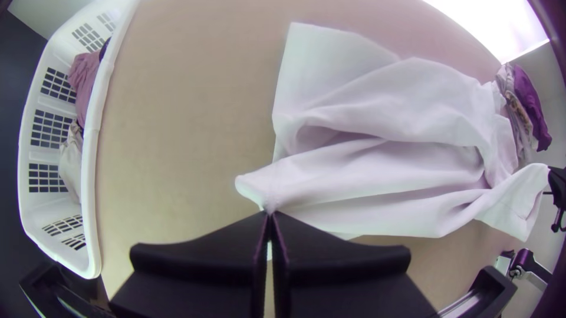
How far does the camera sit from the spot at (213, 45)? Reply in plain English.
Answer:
That's 22.0 cm.
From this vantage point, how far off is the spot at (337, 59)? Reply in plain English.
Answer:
Around 20.2 cm.
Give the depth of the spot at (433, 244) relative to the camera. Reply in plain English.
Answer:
It's 21.5 cm away.
